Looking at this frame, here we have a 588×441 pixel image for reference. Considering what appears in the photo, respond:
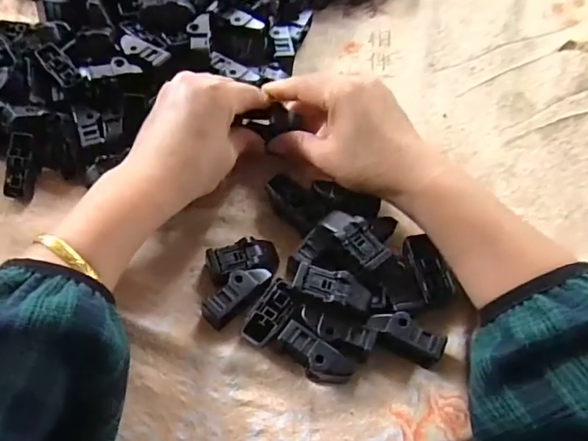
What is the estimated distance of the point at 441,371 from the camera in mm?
304

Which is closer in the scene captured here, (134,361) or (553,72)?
(134,361)

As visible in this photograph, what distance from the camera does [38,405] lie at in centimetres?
23.0

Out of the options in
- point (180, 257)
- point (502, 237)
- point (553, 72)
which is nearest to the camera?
point (502, 237)

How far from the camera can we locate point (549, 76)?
46.9 centimetres

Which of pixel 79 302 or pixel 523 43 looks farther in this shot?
pixel 523 43

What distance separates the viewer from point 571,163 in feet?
1.377

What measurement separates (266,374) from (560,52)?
397 mm

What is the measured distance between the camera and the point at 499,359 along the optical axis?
0.275 metres

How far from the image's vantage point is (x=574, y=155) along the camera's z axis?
0.425 metres

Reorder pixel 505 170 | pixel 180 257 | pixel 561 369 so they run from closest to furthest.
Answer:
pixel 561 369
pixel 180 257
pixel 505 170

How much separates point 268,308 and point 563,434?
17.5 cm

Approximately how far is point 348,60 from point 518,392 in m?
0.310

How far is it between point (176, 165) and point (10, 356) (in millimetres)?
145

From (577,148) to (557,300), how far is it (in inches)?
7.93

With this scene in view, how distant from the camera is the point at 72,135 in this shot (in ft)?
1.156

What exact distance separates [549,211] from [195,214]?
263 millimetres

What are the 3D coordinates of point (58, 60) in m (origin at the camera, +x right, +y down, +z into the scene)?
(-0.182, -0.121, 0.373)

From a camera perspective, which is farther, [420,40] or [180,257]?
[420,40]

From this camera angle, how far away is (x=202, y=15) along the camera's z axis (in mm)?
410

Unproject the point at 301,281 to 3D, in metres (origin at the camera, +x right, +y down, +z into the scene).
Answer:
(0.003, 0.039, 0.295)

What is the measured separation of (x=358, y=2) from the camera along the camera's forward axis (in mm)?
506

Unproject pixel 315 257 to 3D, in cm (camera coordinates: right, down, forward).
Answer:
(1.2, 2.7, 32.2)
